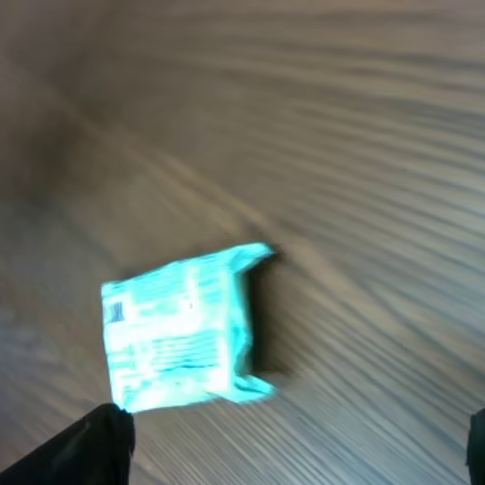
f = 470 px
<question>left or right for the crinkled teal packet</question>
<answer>Left</answer>
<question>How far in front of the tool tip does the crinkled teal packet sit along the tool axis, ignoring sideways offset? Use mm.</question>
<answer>Around 132mm</answer>
